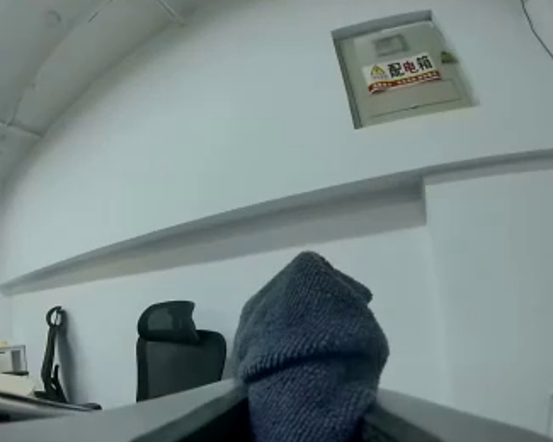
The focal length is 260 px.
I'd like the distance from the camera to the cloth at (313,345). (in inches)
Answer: 2.8 in.
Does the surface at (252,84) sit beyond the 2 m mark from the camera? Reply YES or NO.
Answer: NO.
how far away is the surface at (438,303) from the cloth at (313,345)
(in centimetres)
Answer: 95.5 cm.
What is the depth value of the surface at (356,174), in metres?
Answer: 0.854 m.
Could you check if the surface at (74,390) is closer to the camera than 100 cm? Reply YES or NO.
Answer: NO.
